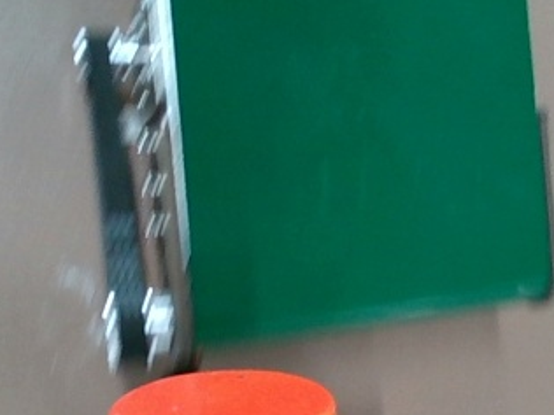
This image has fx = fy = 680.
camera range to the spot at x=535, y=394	13.9 inches.
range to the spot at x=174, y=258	9.1 inches.
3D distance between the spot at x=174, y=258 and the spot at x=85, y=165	3.1 inches.
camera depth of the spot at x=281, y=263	9.5 inches.
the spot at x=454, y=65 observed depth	10.4 inches.
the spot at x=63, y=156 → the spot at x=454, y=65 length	6.4 inches.
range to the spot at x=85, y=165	11.3 inches.
